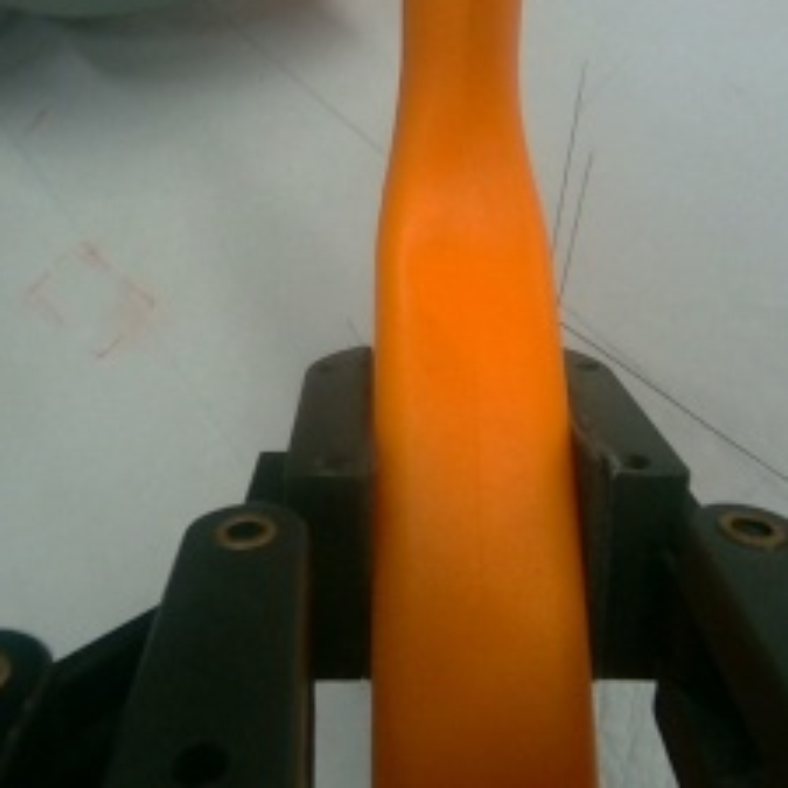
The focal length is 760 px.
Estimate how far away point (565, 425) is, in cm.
8.6
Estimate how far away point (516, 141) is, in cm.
10.5
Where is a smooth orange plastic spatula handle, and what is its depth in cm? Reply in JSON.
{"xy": [481, 667], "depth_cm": 7.3}
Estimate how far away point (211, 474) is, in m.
0.204
